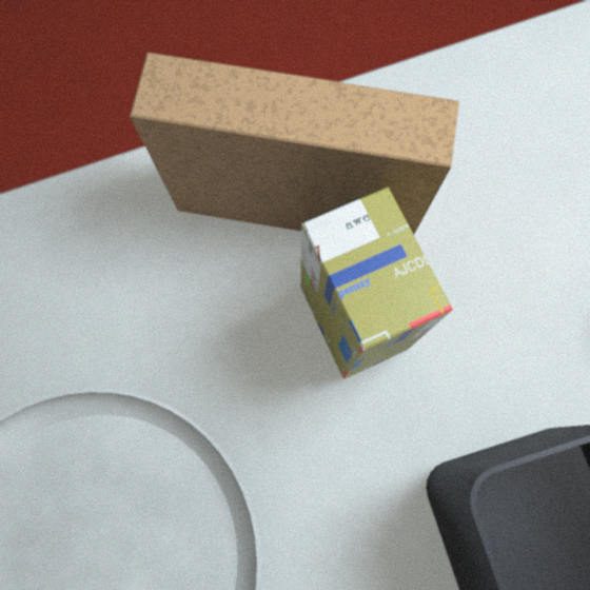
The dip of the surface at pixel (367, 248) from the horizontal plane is 0°.
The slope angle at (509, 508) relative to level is 0°.
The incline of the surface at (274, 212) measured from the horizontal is 90°.
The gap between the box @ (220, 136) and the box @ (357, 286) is 12 mm.
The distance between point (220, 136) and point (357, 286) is 87 mm.
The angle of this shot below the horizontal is 76°.
